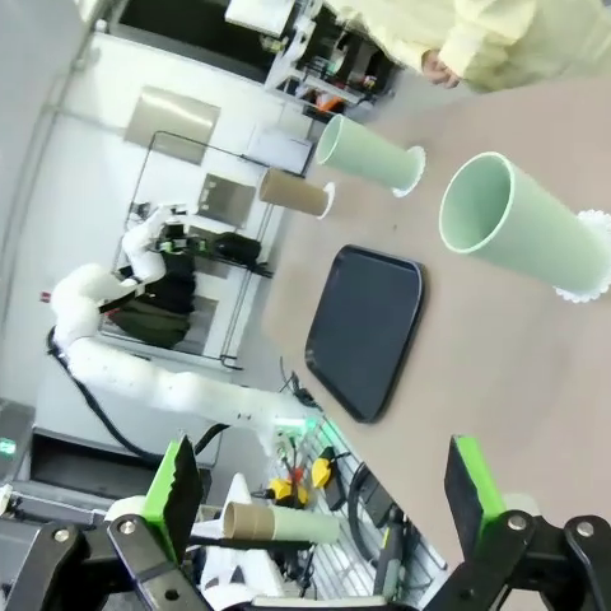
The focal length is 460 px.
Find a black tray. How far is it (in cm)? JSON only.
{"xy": [365, 318], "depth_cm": 77.7}
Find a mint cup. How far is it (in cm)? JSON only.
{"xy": [493, 190], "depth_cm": 37.7}
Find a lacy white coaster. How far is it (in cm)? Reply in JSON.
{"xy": [601, 222], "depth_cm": 38.6}
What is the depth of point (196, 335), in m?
4.34
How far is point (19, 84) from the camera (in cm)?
273.9
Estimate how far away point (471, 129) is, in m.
0.62
